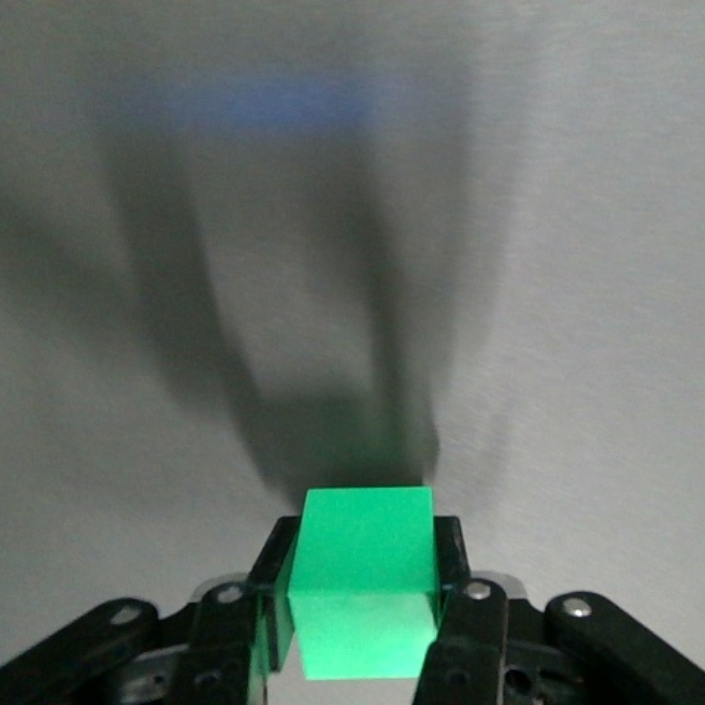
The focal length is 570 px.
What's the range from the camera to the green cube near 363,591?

13.0 cm

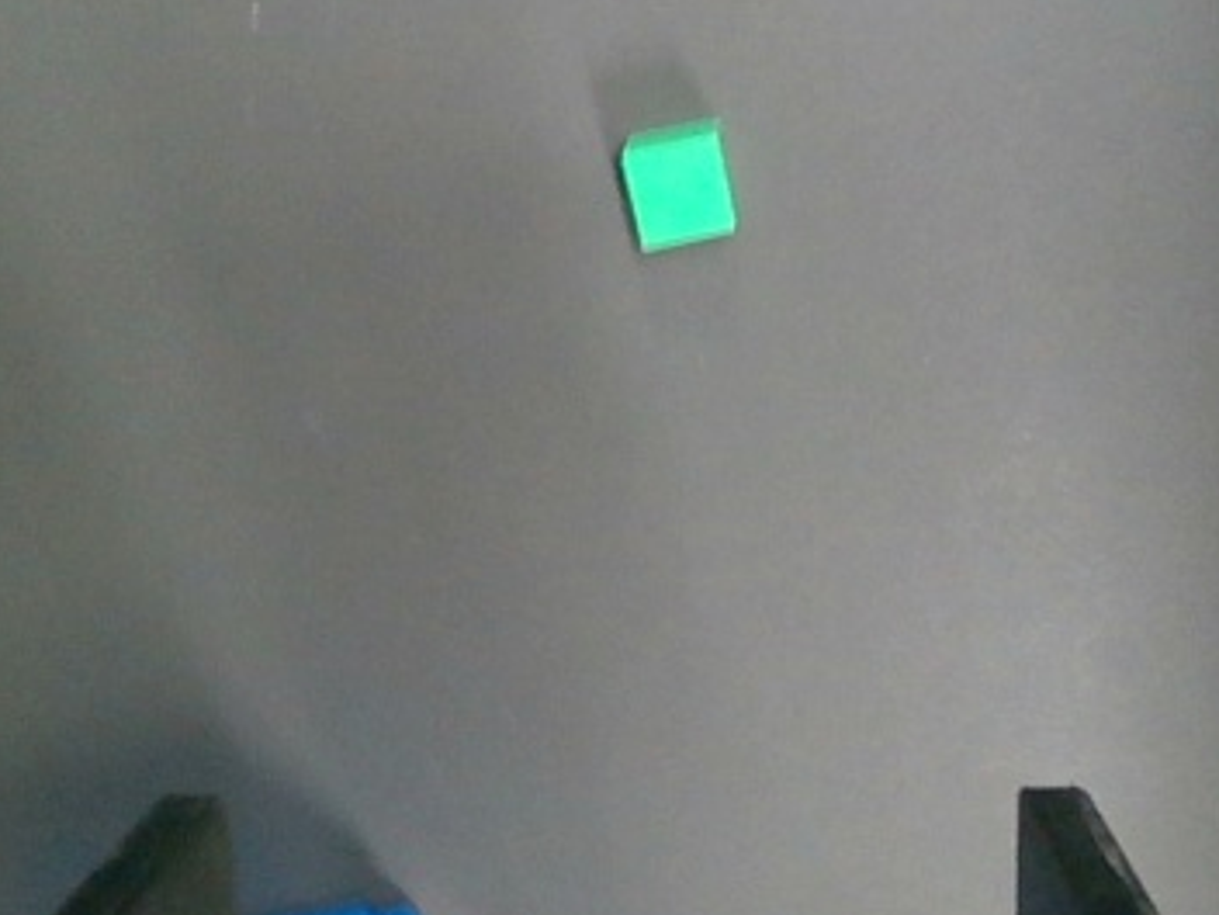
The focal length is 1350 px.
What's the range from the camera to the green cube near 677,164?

48.0 cm

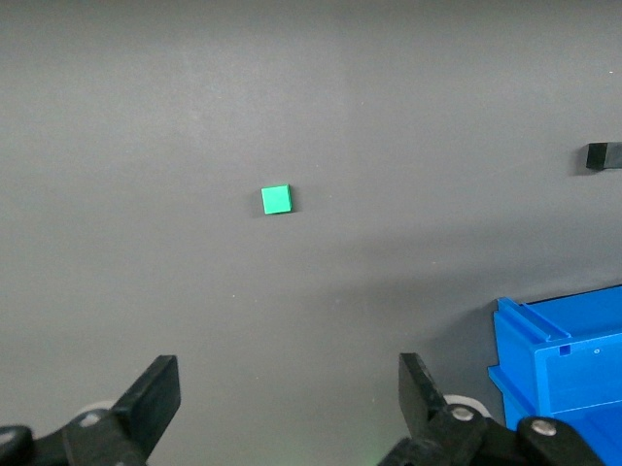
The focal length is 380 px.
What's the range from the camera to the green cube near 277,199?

51.4 cm

